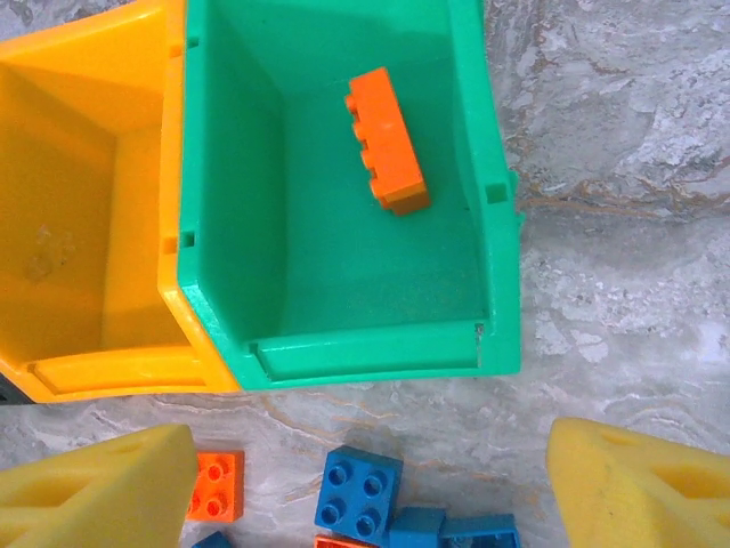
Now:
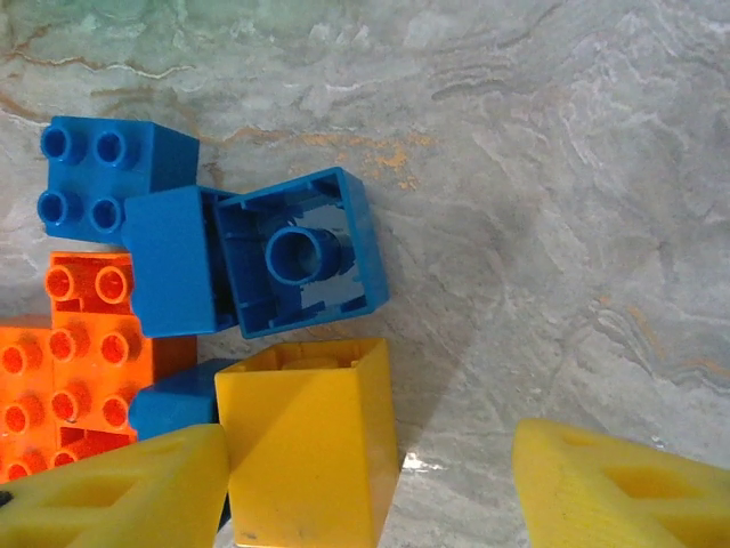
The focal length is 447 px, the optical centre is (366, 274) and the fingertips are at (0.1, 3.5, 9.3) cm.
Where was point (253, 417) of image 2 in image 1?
out of view
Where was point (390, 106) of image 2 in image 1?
[528, 465]
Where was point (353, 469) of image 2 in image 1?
out of view
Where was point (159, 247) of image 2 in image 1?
out of view
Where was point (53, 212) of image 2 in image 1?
[329, 519]
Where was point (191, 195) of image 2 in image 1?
[433, 540]
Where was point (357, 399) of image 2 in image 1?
out of view
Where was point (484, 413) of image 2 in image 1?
out of view
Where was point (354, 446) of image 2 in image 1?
out of view
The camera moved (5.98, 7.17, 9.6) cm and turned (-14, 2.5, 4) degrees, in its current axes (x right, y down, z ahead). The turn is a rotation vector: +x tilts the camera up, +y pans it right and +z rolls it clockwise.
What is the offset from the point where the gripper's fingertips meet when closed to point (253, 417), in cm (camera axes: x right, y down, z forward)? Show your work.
Same point in image 1: out of view, so can't triangulate
Depth by eye ≈ 9.2 cm
Right of the camera = (x - centre x) · depth / focal length = (253 - 366) · 9.2 / 447 = -2.3 cm
Down from the camera = (y - centre y) · depth / focal length = (417 - 274) · 9.2 / 447 = 2.9 cm
Offset = (right, down, depth) - fingertips = (-2.3, 2.9, 9.2) - (0.1, 3.5, 9.3) = (-2.4, -0.6, -0.1) cm
Between the fingers? maybe
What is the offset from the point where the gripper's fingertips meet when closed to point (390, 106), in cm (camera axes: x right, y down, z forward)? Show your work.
Same point in image 1: (528, 465)
Lens distortion: small
Without the rotation = (528, 465) rotated by (14, -2.5, -4) degrees = (505, 334)
Disparity in y = 334 - 106 = 228 px
Pixels from centre = 334 - 274 = 60 px
Depth = (focal length · move down - pixels from centre · move ahead) / disparity = (447 · 7.17 - 60 · 9.6) / 228 = (3204.99 - 576) / 228 = 2628.99 / 228 = 11.5 cm
Right of the camera = (x - centre x) · depth / focal length = (390 - 366) · 11.5 / 447 = 0.6 cm
Down from the camera = (y - centre y) · depth / focal length = (106 - 274) · 11.5 / 447 = -4.3 cm
Offset = (right, down, depth) - fingertips = (0.6, -4.3, 11.5) - (0.1, 3.5, 9.3) = (0.5, -7.8, 2.2) cm
Between the fingers? no
